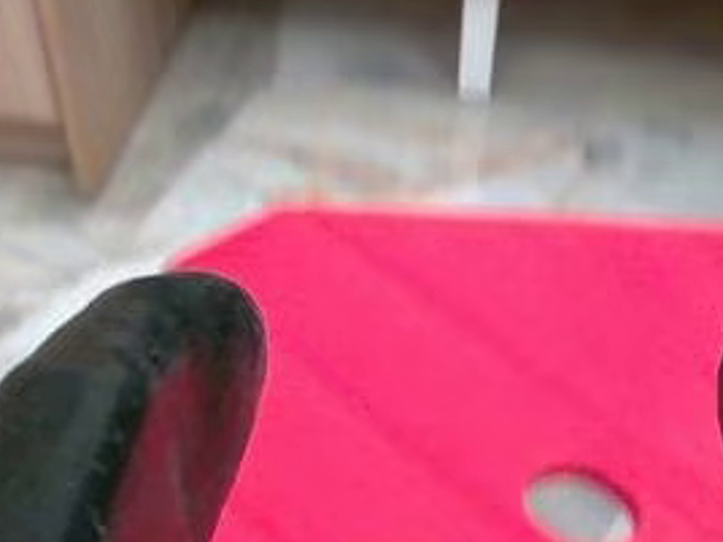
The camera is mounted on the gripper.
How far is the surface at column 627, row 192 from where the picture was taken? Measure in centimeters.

The surface at column 627, row 192 sits about 112.0 cm away.

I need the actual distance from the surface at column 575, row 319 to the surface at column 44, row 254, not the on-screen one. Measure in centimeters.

Around 77.9 cm, point to point.

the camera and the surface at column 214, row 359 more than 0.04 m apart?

yes

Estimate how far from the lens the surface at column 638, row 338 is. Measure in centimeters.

33.4 cm.

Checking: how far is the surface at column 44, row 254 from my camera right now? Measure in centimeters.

It's about 103.1 cm away.

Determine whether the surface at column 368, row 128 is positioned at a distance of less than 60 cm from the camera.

no

